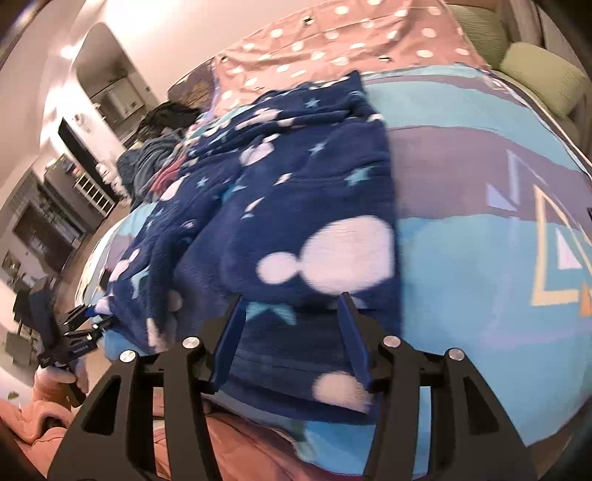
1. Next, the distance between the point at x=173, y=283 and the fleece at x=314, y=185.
About 16.8 centimetres.
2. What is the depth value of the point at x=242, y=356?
About 13.6 centimetres.
